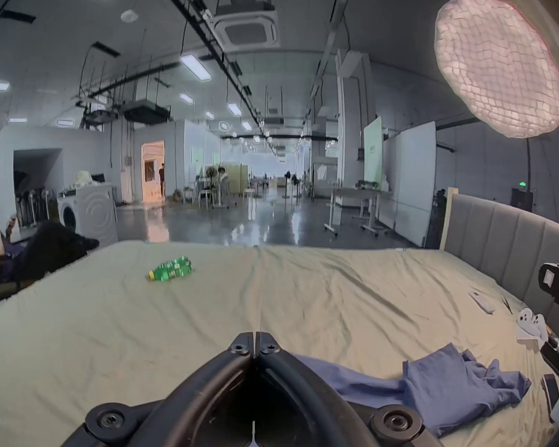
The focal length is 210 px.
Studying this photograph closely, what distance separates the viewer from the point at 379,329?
43.2cm

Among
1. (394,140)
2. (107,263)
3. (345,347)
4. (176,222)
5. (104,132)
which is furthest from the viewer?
(104,132)

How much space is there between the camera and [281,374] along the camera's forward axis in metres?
0.068

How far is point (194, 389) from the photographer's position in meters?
0.052

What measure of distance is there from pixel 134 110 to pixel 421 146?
740.5 cm

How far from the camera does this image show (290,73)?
6066 mm

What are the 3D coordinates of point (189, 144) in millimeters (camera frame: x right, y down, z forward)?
(-3069, -2841, 6530)

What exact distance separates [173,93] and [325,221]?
6.682 metres

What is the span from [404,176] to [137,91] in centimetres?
814.0

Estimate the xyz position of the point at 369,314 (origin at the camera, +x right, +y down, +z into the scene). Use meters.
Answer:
(0.249, 0.236, 0.496)

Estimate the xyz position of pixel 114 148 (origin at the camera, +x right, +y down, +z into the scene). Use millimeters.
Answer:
(-5660, -2828, 5499)

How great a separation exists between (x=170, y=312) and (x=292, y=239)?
256.5cm

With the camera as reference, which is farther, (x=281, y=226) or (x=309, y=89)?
(x=309, y=89)

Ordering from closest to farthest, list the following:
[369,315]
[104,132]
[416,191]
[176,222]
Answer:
[369,315] → [416,191] → [176,222] → [104,132]

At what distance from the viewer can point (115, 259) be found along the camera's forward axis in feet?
2.420

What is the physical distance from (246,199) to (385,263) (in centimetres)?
602.9

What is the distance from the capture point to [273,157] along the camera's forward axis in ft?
23.933

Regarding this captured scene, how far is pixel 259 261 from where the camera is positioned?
0.833 meters

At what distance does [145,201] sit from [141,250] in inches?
274.73

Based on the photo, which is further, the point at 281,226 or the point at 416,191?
the point at 281,226

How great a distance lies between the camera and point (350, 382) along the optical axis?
277mm

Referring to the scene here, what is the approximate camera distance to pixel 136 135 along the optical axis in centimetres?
603.6

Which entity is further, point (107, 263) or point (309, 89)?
point (309, 89)
